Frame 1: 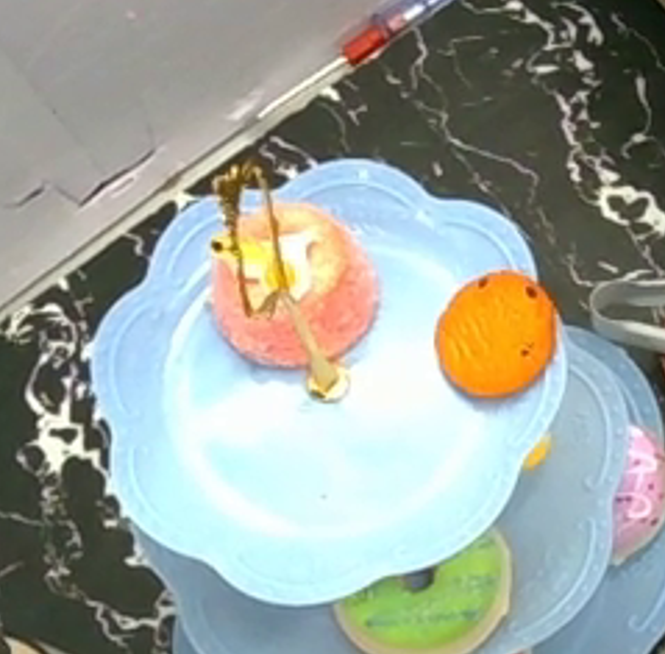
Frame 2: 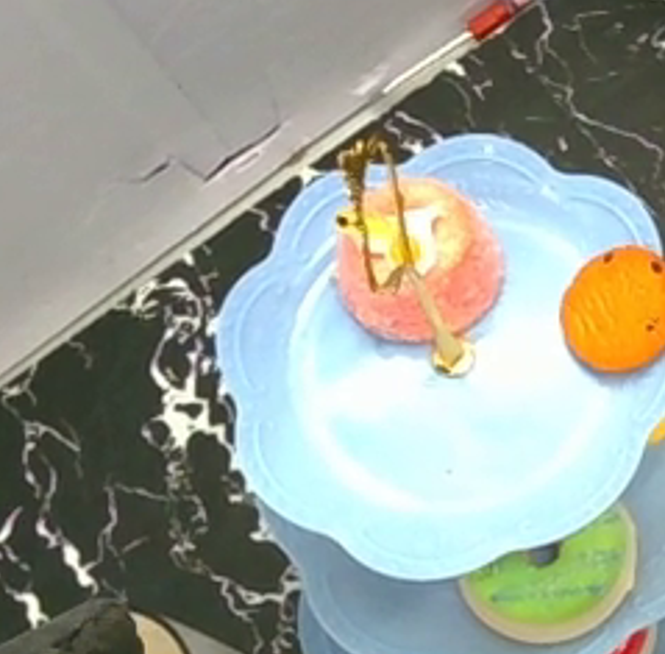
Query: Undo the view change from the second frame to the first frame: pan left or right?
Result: left
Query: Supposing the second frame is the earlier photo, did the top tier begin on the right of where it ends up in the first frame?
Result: yes
